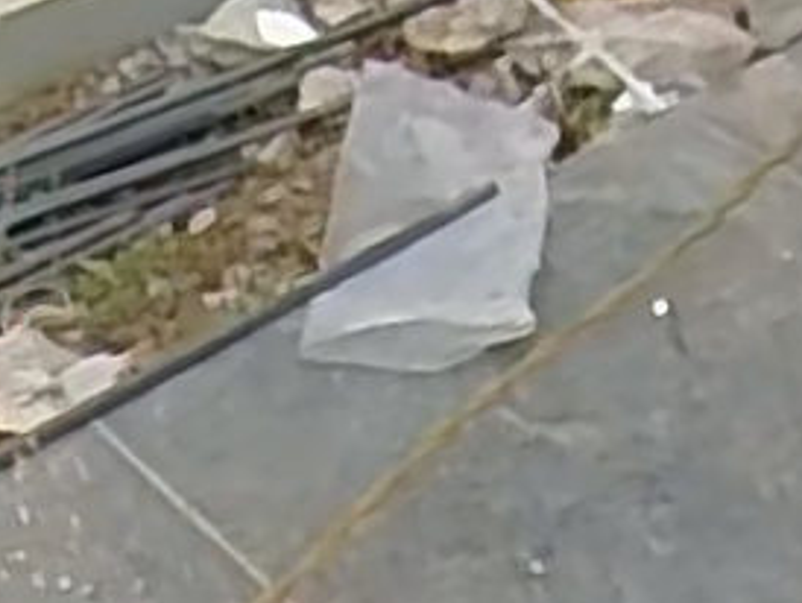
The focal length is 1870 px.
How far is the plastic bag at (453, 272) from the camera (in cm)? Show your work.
Endpoints: (451, 81), (390, 372)
Real span ≈ 14.9 cm
Span in pixels = √((451 − 390)² + (372 − 81)²) = 297 px
Depth = focal length × real span / span in pixels = 1870 × 14.9 / 297 = 93.8 cm
